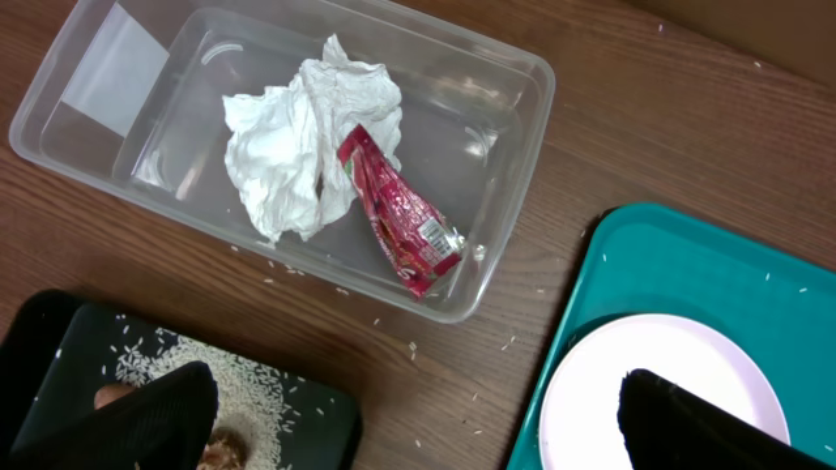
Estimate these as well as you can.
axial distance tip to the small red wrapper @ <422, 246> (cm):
23.4
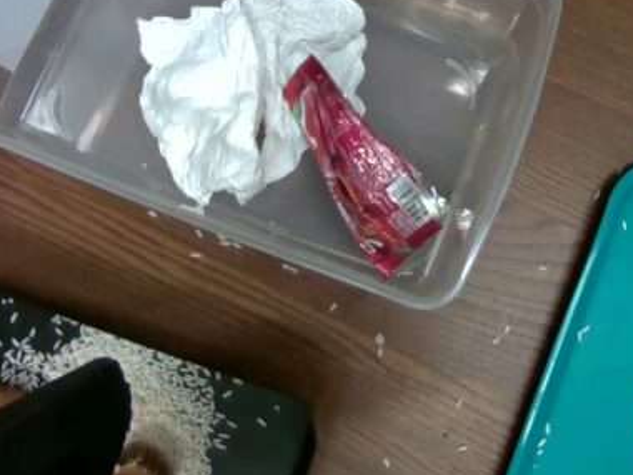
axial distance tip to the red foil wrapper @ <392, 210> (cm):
23.4
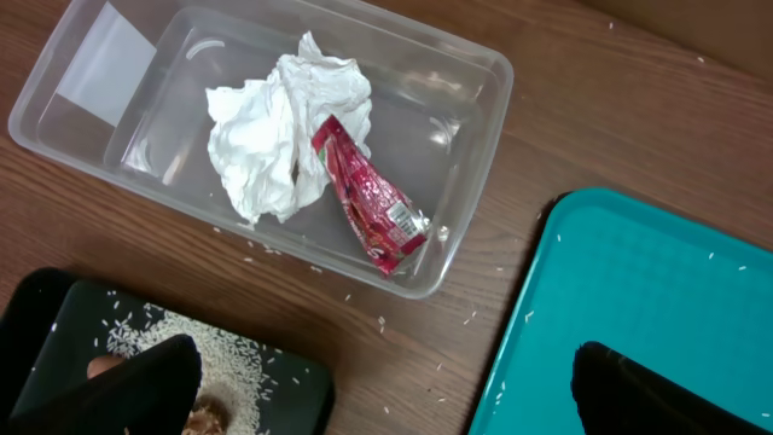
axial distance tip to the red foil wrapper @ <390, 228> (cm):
23.4
